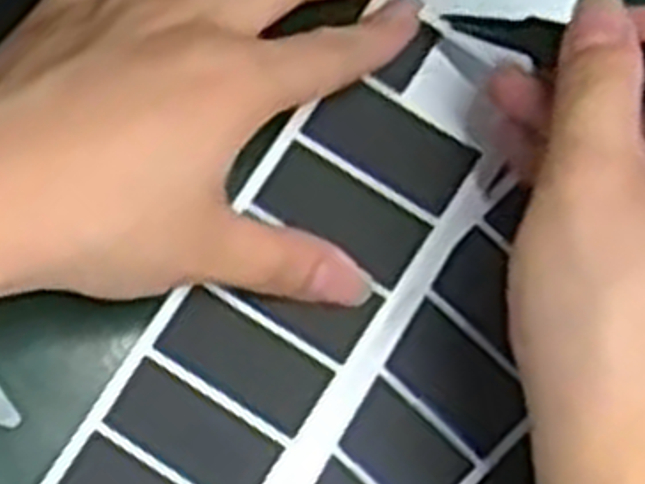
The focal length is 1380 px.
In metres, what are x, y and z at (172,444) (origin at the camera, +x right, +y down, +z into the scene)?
(-0.044, 0.059, 0.403)

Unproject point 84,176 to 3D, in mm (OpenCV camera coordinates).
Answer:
(-60, -17, 347)

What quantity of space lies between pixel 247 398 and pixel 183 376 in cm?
2.0

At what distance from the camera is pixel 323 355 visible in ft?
1.363

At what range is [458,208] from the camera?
432 millimetres

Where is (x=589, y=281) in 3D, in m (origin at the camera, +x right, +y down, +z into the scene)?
(0.061, 0.010, 0.339)

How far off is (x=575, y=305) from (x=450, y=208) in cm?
9.8

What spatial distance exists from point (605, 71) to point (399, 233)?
0.087 m

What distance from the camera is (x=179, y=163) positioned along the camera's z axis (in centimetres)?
36.6

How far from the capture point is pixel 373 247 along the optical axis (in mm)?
425

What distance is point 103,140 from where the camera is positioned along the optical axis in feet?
1.149

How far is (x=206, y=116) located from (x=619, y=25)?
0.106 m

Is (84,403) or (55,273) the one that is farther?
(84,403)

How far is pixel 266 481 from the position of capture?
40.3cm

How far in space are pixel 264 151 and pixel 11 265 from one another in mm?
110

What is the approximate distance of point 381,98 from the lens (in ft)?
1.435

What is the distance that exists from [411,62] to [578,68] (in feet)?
0.261

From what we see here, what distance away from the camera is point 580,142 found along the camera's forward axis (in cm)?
35.4

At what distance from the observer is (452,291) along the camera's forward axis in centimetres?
42.6

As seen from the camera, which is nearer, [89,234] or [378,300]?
[89,234]
